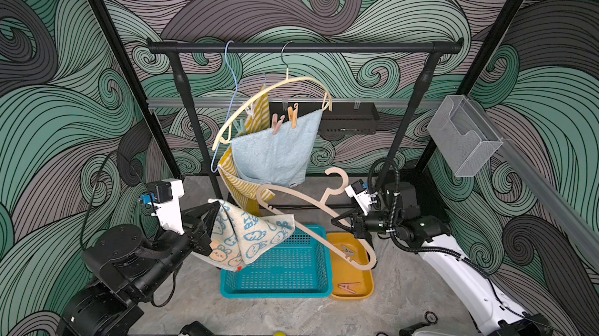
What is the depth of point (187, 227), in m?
0.419
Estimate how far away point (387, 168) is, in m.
0.796
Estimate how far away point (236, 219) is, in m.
0.550
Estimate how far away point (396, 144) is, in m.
0.726
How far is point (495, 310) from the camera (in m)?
0.410
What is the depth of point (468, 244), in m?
0.932
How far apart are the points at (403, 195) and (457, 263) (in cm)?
17.1
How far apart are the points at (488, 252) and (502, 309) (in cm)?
54.8
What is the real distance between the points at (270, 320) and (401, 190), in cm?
57.5
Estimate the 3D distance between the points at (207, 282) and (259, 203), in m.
0.353
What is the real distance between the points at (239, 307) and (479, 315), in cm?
65.9
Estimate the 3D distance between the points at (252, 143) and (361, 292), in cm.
62.4
